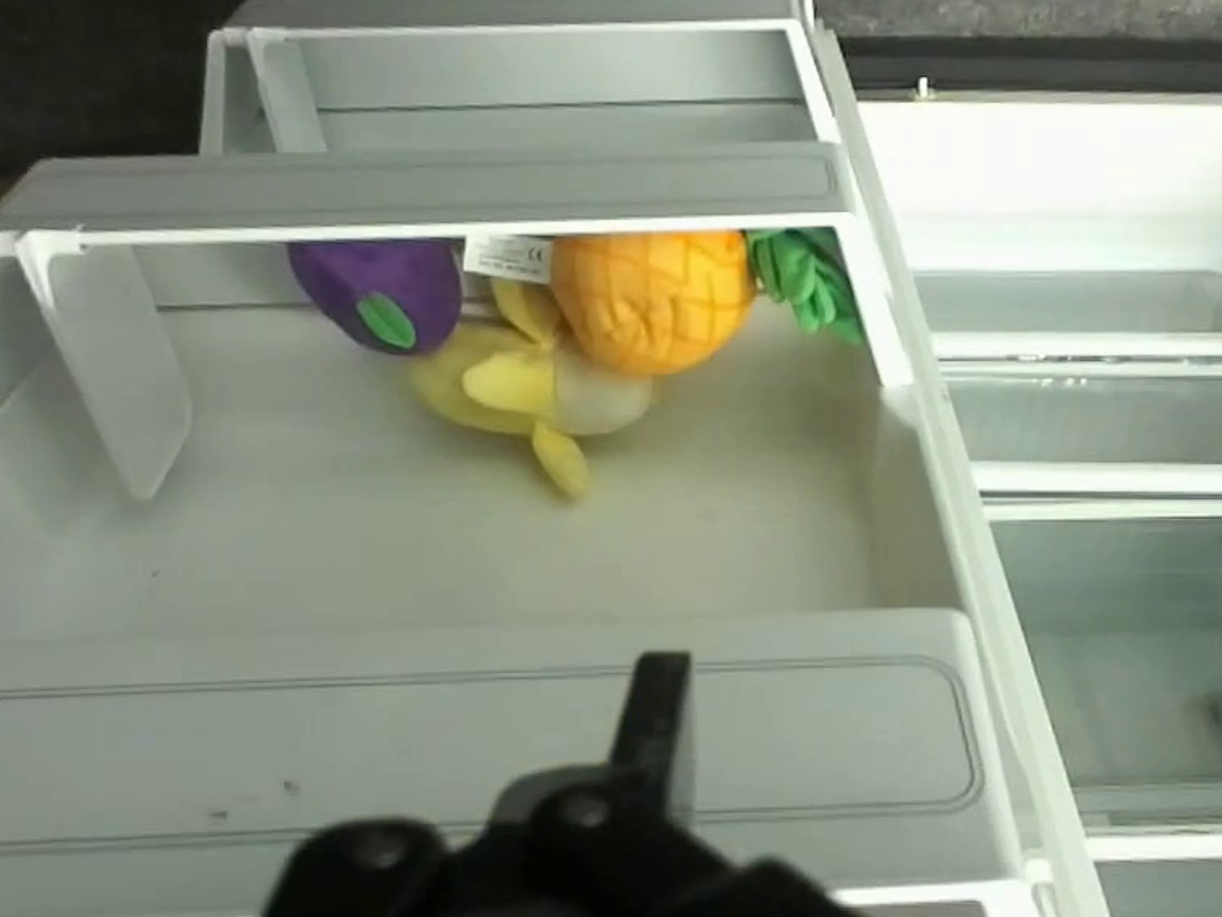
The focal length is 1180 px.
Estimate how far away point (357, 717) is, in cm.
29.4
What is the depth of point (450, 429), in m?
0.669
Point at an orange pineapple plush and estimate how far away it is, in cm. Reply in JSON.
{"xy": [652, 299], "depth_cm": 52.8}
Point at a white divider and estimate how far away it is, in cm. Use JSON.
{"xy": [113, 363], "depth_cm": 55.1}
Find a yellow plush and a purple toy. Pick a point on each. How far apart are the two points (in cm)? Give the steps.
Yellow plush: pixel (532, 379), depth ≈ 58.7 cm
Purple toy: pixel (387, 291), depth ≈ 54.8 cm
Gap across the image ≈ 6.9 cm
Depth gap = 58.7 - 54.8 = 3.9 cm
Total distance = √(gap across the image² + depth gap²) = √(6.9² + 3.9²) = 7.9 cm
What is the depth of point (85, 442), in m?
0.589
